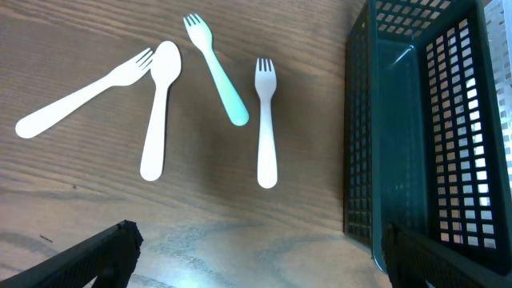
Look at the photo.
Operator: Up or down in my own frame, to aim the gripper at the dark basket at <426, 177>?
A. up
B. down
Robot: B
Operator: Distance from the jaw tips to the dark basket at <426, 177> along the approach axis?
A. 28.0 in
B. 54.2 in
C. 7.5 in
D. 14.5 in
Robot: C
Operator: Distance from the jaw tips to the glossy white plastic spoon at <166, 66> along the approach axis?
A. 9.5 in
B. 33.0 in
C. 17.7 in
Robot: A
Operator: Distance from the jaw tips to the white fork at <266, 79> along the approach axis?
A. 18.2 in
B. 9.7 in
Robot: B
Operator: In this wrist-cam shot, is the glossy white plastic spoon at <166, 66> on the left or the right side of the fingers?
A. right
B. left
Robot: B
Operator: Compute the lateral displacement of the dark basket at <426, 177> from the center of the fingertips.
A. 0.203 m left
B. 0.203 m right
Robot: B
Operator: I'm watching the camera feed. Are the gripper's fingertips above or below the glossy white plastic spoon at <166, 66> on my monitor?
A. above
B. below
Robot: B
